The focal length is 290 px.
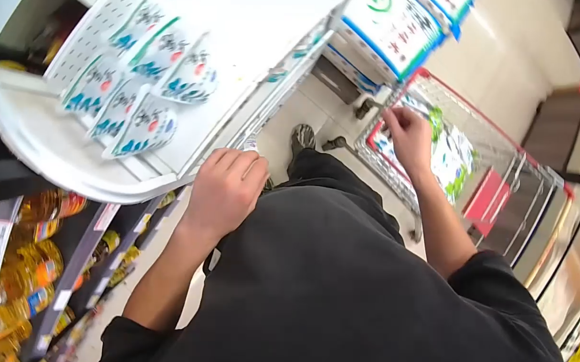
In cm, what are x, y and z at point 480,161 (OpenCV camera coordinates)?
(88.3, -9.7, 115.0)

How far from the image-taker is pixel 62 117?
1.205ft

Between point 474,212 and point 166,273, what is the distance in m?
1.025

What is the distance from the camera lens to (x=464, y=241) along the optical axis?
1.368ft

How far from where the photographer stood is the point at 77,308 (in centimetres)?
97.1

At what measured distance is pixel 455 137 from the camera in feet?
3.487

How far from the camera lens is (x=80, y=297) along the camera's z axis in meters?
0.962

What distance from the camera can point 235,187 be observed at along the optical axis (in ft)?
1.220

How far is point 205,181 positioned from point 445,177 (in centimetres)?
96.1

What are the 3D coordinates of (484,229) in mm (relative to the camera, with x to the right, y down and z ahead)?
(763, 180, 950)

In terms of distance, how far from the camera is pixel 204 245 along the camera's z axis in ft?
1.258

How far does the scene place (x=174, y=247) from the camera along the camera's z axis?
0.380 m

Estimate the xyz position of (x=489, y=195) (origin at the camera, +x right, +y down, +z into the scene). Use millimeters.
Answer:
(740, 48, 901)

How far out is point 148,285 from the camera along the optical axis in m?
0.366

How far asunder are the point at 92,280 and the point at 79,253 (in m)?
0.532

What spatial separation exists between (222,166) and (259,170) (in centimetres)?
5.0
